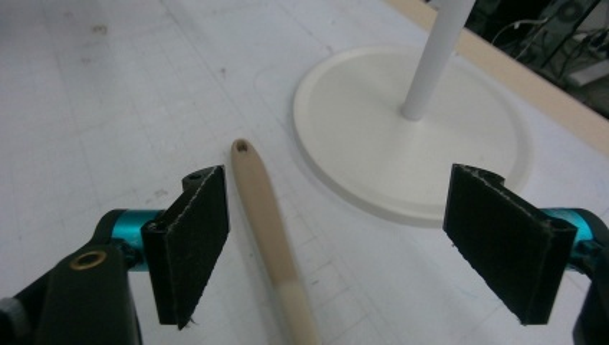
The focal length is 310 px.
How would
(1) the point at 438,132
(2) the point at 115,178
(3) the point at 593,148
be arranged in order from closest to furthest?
1. (2) the point at 115,178
2. (1) the point at 438,132
3. (3) the point at 593,148

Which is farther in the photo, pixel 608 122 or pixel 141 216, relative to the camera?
pixel 608 122

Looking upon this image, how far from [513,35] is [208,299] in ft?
5.614

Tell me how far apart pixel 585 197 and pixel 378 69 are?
0.200 metres

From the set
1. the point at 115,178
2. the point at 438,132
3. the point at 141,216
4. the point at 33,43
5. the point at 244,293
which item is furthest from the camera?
the point at 33,43

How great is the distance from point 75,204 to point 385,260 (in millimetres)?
215

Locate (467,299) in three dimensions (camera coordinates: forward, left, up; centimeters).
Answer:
(19.1, -10.1, -7.9)

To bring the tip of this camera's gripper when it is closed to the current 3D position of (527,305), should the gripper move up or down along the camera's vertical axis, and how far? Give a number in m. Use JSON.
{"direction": "down", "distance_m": 0.023}

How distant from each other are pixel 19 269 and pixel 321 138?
0.213 meters

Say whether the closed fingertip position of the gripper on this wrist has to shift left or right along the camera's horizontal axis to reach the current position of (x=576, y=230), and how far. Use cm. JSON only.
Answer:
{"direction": "right", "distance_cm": 4.6}

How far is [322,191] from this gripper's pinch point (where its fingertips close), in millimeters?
120

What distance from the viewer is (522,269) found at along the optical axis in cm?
7.0

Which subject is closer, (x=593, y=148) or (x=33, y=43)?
(x=593, y=148)

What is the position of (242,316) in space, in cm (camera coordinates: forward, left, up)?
(17.9, 3.6, -8.3)

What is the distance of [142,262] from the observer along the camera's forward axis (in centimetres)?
7.2

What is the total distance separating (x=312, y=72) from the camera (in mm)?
295

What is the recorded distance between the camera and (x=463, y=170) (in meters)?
0.094

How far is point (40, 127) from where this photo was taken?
0.256 metres

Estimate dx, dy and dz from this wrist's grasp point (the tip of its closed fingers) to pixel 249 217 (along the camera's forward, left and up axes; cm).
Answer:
(9.3, 4.5, -2.3)

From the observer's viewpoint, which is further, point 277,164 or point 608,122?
point 608,122

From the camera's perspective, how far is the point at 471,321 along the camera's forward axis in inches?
7.24

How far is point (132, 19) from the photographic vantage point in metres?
0.357

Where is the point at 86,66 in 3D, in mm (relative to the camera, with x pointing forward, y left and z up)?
(304, 213, 103)

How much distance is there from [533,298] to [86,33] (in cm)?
43.1

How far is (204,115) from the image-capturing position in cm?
27.2

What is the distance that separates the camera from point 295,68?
31.7cm

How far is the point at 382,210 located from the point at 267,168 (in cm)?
9.1
